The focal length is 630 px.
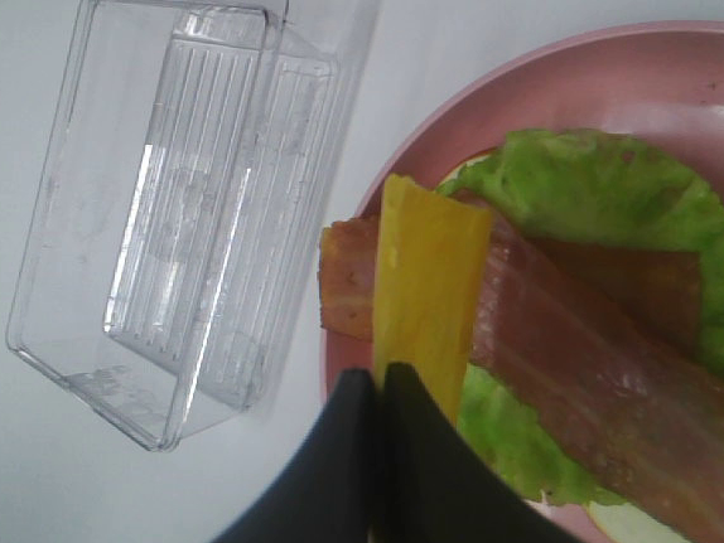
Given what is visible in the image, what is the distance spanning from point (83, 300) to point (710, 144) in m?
0.326

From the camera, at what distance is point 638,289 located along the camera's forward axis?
0.597 feet

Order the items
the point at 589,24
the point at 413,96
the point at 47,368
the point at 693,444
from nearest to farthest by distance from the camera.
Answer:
the point at 693,444
the point at 589,24
the point at 413,96
the point at 47,368

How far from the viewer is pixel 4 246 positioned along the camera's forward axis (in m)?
0.433

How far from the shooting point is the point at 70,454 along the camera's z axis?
0.383 metres

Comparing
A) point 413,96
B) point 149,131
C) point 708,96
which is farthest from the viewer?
point 149,131

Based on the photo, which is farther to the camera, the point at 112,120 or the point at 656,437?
the point at 112,120

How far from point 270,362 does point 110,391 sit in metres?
0.077

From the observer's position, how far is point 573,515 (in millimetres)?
217

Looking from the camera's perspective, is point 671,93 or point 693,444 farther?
point 671,93

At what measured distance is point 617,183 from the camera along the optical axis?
0.187 meters

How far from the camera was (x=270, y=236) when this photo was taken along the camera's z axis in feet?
0.984

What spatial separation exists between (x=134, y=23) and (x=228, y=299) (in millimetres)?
165

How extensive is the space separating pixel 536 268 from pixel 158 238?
22.4 centimetres

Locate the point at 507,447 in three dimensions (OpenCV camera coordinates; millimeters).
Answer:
(47, 57, 206)

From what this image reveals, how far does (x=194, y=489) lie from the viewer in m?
0.324

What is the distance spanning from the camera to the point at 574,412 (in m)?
0.191

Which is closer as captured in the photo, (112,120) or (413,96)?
(413,96)

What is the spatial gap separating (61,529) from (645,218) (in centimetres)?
36.9

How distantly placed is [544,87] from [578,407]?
10.5cm

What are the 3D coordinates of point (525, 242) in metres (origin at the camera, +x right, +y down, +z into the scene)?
(0.052, -0.009, 0.201)

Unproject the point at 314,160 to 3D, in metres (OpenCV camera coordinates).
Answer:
(-0.022, -0.051, 0.289)

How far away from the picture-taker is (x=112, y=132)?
369 mm
